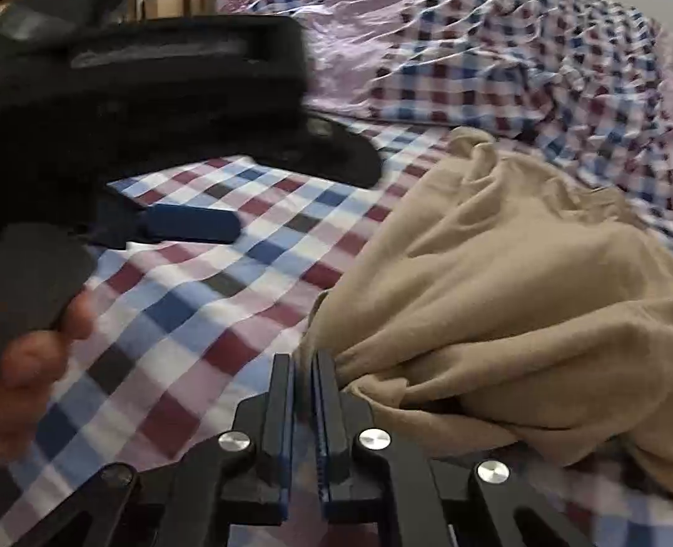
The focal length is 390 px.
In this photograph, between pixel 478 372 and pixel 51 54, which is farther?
pixel 478 372

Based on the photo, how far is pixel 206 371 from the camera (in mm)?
178

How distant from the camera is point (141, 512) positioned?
58mm

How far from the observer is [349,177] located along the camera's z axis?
0.425 ft

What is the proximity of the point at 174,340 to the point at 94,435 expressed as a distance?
0.068 m

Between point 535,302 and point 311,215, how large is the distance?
0.728 feet

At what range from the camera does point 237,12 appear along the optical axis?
0.875 m

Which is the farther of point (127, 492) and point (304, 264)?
point (304, 264)

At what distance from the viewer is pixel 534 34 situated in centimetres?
55.5

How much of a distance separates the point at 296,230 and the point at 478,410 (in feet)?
0.691

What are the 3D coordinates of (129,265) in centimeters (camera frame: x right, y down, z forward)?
(-14.1, -0.5, 23.6)

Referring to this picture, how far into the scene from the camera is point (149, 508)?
59 mm

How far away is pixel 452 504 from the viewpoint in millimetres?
66

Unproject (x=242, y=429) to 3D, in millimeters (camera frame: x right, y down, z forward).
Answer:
(-22, 38, 85)

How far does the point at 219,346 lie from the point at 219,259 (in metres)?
0.099

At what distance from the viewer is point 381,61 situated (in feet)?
1.843

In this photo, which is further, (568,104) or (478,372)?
(568,104)

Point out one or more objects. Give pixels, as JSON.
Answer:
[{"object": "tan garment", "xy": [526, 282]}]
